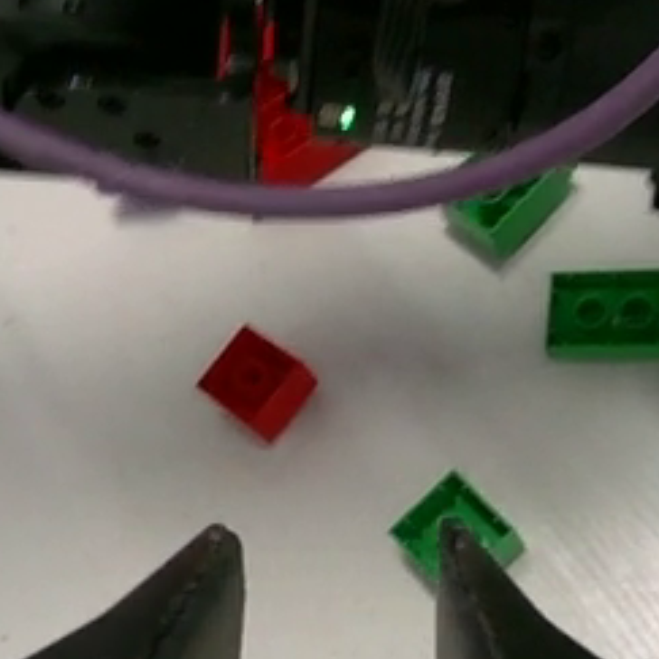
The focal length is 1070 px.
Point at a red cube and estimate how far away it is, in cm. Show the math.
Position in the image: (256, 381)
Opposite edges: (219, 353), (296, 413)
Apparent span = sqrt((296 - 219)^2 + (413 - 353)^2) = 98 px
True span ≈ 3.8 cm
Depth = focal length * true span / apparent span = 1070 * 3.8 / 98 = 41.5 cm
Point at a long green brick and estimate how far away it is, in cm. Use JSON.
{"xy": [638, 313], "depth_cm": 38.1}
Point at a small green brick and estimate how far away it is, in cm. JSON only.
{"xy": [454, 497], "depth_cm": 36.9}
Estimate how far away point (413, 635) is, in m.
0.370
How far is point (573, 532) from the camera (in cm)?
36.6
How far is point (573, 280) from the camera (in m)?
0.389
